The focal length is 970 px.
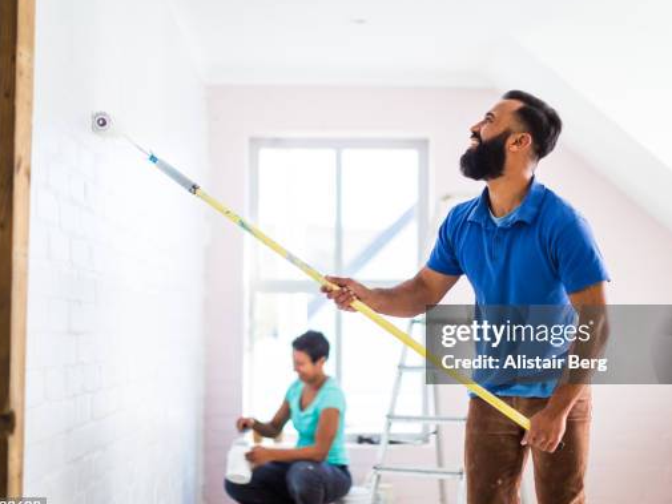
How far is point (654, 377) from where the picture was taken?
5422mm

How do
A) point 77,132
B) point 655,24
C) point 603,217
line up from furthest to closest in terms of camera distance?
1. point 603,217
2. point 655,24
3. point 77,132

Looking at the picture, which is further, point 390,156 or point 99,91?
point 390,156

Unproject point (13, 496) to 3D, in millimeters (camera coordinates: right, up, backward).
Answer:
(-674, -512, -2038)

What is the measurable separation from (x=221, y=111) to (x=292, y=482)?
2.32 m

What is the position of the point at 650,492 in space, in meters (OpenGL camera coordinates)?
(1.74, -1.34, -5.34)

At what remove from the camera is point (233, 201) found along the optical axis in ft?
17.9

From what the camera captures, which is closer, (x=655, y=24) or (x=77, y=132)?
(x=77, y=132)

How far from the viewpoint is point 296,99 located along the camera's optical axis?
18.2 feet

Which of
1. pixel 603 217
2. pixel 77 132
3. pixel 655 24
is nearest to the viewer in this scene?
pixel 77 132

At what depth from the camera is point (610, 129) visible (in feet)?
15.0

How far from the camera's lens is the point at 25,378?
2.20m

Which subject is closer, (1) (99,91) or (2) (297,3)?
(1) (99,91)

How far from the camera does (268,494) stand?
14.0 ft

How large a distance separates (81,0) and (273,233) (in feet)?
10.0

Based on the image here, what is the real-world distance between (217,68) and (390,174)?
3.83ft

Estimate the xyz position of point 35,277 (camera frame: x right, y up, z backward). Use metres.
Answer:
(-0.70, -0.06, -2.27)

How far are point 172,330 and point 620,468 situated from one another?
2684 mm

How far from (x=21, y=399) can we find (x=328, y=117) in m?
3.67

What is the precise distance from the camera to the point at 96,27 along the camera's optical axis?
9.32ft

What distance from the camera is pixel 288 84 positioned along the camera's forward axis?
554cm

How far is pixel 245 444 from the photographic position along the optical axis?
4393 millimetres

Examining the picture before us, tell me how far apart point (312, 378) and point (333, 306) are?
4.17 ft
